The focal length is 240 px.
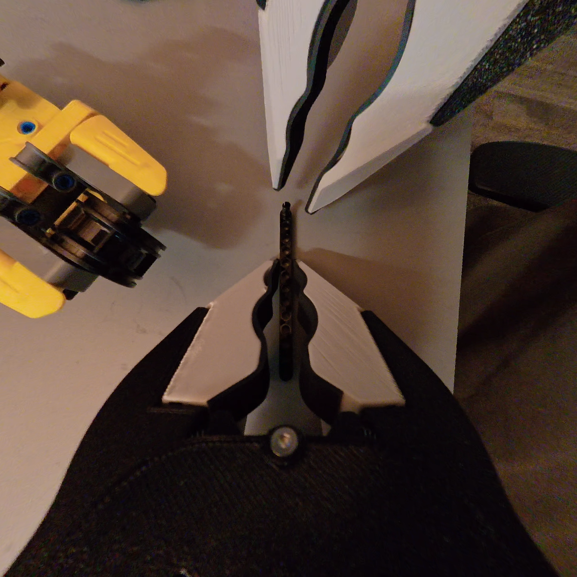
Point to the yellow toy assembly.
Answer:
(78, 199)

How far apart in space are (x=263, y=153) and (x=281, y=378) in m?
0.151

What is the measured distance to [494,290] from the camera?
6.54 inches

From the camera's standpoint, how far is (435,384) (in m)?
0.068

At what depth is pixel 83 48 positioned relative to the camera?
182 millimetres

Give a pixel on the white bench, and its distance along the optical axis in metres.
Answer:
(218,77), 0.184 metres

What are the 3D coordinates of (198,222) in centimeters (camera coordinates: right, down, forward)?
(-5.9, -4.3, 15.7)

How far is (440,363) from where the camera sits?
0.147 meters

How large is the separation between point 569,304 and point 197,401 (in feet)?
0.655

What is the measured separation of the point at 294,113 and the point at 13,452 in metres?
0.209

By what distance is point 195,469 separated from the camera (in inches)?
1.88

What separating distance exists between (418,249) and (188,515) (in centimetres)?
17.3

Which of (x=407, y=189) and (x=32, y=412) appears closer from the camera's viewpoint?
(x=32, y=412)

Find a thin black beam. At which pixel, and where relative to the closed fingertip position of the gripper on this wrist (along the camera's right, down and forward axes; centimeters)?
[286, 243], offset (-0.1, -1.4, 0.0)

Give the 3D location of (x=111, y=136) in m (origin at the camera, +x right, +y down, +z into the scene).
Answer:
(-0.062, -0.053, 0.085)

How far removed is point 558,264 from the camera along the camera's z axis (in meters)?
0.154

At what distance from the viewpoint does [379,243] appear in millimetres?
162

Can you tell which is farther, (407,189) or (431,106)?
(407,189)

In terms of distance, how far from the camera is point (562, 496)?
0.116 metres

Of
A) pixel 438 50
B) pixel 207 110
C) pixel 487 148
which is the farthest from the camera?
pixel 487 148
